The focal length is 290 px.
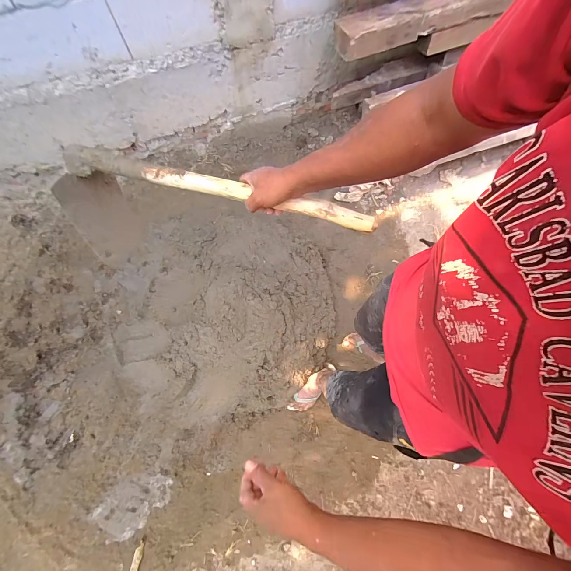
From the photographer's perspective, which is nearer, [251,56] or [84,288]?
[251,56]

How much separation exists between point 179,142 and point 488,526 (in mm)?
2132

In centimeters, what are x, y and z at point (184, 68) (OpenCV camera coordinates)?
(-38.6, -82.9, 112.9)

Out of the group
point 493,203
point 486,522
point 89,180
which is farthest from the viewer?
point 486,522

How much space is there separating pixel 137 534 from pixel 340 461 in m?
0.839

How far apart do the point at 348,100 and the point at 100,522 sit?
6.881 ft

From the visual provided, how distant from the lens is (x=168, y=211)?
4.588 feet

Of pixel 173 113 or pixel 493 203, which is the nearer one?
pixel 493 203

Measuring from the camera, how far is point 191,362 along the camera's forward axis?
1.139 m

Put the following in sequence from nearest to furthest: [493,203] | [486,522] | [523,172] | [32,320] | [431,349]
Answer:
[523,172]
[493,203]
[431,349]
[486,522]
[32,320]

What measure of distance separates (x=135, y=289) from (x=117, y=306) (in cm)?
11.1

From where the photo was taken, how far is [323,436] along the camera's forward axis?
119.1 centimetres

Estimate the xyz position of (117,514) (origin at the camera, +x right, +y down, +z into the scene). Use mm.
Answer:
(-663, 908, 1110)

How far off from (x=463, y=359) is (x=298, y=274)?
0.968 meters

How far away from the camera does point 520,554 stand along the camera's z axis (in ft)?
0.907

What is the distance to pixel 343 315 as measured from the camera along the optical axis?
4.345 ft

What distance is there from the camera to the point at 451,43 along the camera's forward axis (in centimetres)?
122.8

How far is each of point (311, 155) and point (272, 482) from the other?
0.511 meters

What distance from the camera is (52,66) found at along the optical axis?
100.2cm

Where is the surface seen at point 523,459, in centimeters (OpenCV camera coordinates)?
(20.1, 14.8, 23.8)

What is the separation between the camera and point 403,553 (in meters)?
0.308

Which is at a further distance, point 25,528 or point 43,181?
point 43,181

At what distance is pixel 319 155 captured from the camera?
1.474 feet
